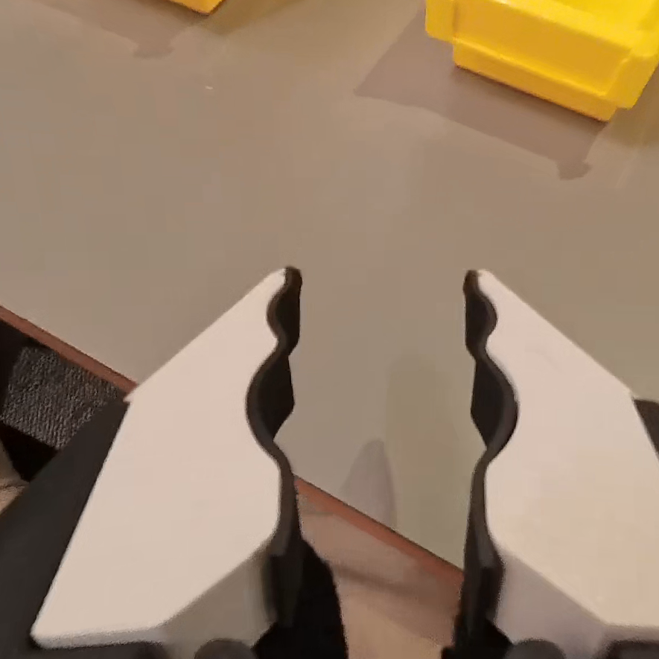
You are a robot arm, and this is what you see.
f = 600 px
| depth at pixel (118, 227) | 25.8 centimetres |
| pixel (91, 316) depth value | 23.8 centimetres |
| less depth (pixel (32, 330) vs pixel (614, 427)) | pixel (614, 427) |
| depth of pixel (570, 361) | 9.7 centimetres |
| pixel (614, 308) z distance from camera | 22.4 centimetres |
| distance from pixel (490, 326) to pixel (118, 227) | 19.2 centimetres |
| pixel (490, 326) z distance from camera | 11.0 centimetres |
